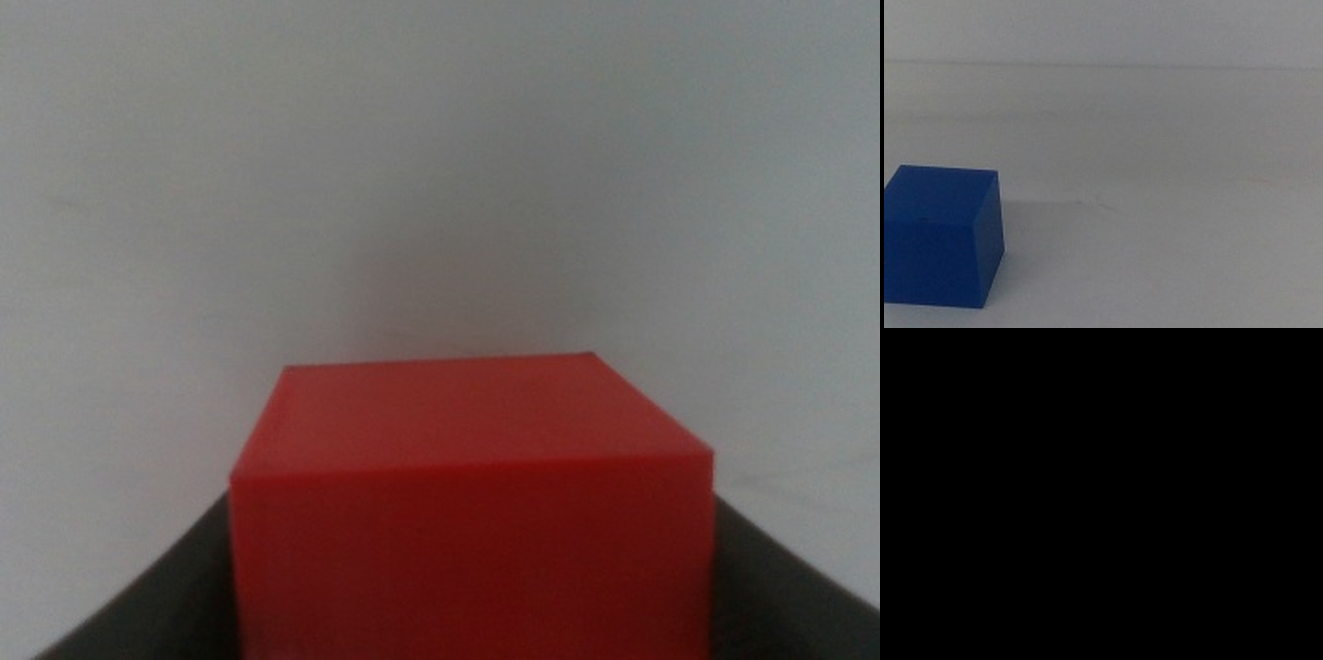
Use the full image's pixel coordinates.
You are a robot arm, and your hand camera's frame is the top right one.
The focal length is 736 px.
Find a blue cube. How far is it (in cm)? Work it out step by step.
Position in the image: (935, 237)
Opposite edges: (929, 306), (939, 167)
Size in the image = sqrt((939 - 929)^2 + (306 - 167)^2) = 139 px
Real size ≈ 6.9 cm
Distance = focal length * real size / size in the image = 736 * 6.9 / 139 = 36.5 cm
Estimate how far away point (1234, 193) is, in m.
0.458
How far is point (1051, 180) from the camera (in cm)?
47.0
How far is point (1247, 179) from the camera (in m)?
0.475
